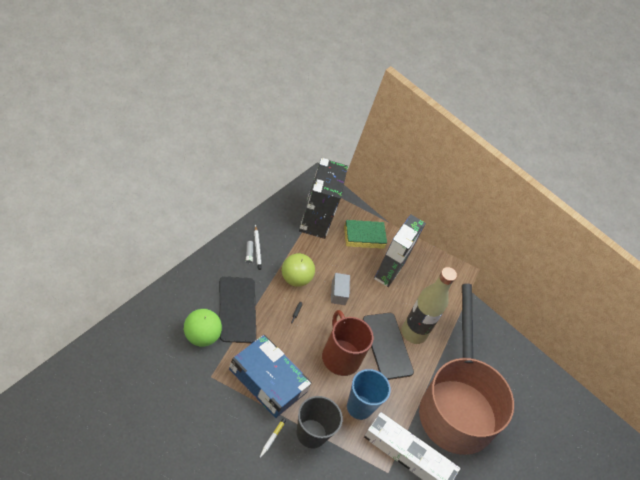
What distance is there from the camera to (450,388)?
2009mm

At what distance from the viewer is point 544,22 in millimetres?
4313

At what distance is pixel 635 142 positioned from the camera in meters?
3.983

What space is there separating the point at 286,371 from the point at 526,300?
0.750 metres

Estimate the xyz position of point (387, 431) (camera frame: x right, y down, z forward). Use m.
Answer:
(0.132, 0.375, 1.882)

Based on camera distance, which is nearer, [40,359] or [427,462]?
[427,462]

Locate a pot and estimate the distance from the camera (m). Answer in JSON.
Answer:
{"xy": [466, 397], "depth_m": 2.005}

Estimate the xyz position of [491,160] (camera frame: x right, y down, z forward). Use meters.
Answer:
(0.391, -0.181, 2.194)

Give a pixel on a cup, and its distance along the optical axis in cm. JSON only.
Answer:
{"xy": [369, 392], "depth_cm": 193.6}

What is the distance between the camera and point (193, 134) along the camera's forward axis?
11.436 ft

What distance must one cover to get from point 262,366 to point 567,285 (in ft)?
2.589

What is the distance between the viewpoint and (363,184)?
8.368ft

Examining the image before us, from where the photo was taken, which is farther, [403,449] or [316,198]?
[316,198]

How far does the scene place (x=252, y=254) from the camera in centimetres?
208.8

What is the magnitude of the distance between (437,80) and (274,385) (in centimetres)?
233.6

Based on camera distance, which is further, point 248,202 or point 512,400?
point 248,202

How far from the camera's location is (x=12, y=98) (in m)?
3.399

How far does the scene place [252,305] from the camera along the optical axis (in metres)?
2.016

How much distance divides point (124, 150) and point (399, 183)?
1293 millimetres
